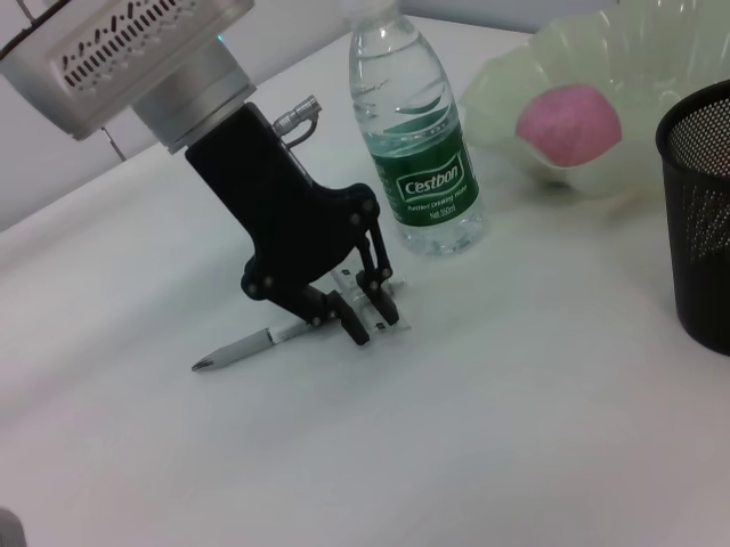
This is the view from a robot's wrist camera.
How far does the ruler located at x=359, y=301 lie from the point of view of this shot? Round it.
45 centimeters
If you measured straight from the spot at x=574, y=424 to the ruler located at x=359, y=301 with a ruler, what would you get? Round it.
16 centimeters
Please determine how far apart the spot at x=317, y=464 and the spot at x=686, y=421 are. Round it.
18 centimeters
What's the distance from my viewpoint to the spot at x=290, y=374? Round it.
42 centimeters
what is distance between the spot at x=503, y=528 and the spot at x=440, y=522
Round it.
3 centimeters
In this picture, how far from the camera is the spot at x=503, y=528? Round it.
30 centimeters
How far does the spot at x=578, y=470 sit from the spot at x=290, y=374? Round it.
18 centimeters
